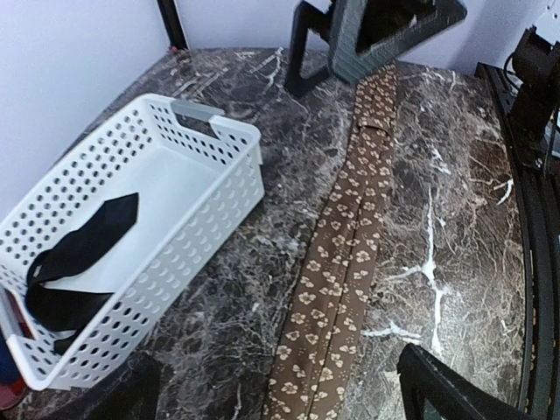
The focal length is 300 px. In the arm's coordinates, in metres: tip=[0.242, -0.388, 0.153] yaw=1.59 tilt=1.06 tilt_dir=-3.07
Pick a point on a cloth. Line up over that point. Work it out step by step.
Cloth: at (316, 350)
Spot straight below the gripper: (296, 389)
Error right in the image ≈ 0.017 m
Error up in the image ≈ 0.032 m
Image right, in the arm's axes = (cos(yaw), sin(yaw)) = (cos(1.59), sin(1.59)) = (-0.019, 1.000)
Image up, in the arm's axes = (-sin(yaw), cos(yaw)) = (-1.000, -0.019)
Move = error right · image right + error up · image up = 0.017 · (-0.019, 1.000) + 0.032 · (-1.000, -0.019) = (-0.032, 0.016) m
Target = tip + move = (0.242, -0.388) + (-0.032, 0.016) = (0.210, -0.372) m
Length of the move = √((-0.032)² + 0.016²) = 0.036 m
Already lined up (within 0.02 m)? 0.036 ≥ 0.02, so no
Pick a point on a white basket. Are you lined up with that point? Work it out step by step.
White basket: at (197, 181)
Spot straight below the gripper: (296, 389)
Error right in the image ≈ -0.109 m
Error up in the image ≈ 0.226 m
Image right, in the arm's axes = (cos(yaw), sin(yaw)) = (cos(1.59), sin(1.59)) = (-0.019, 1.000)
Image up, in the arm's axes = (-sin(yaw), cos(yaw)) = (-1.000, -0.019)
Move = error right · image right + error up · image up = -0.109 · (-0.019, 1.000) + 0.226 · (-1.000, -0.019) = (-0.224, -0.113) m
Target = tip + move = (0.242, -0.388) + (-0.224, -0.113) = (0.018, -0.501) m
Length of the move = √((-0.224)² + (-0.113)²) = 0.251 m
Lined up (within 0.02 m)? 0.251 ≥ 0.02, so no
